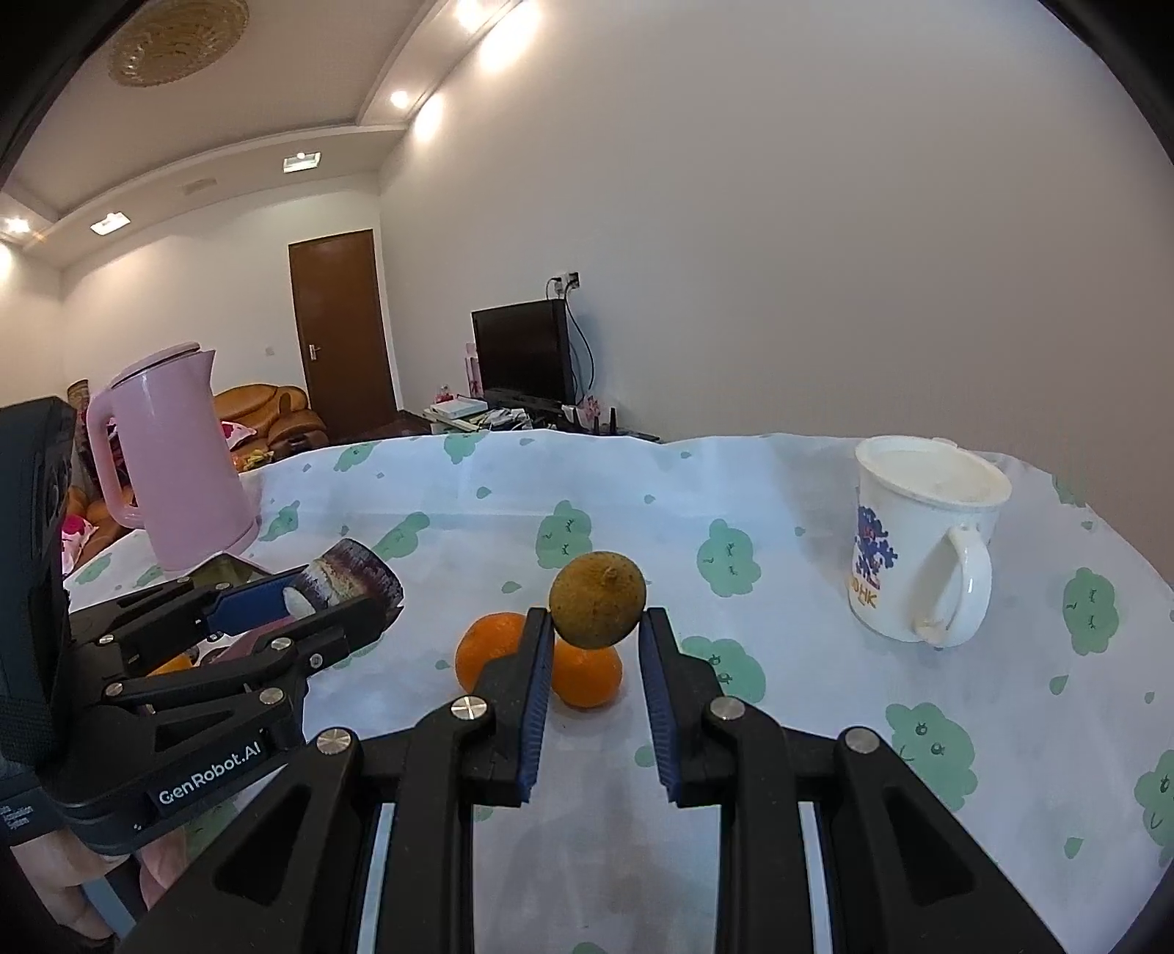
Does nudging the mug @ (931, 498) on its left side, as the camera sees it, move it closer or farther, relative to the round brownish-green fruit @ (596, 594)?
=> farther
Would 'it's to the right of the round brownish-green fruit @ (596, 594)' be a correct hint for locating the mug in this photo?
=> yes
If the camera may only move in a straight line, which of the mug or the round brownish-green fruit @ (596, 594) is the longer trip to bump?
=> the mug
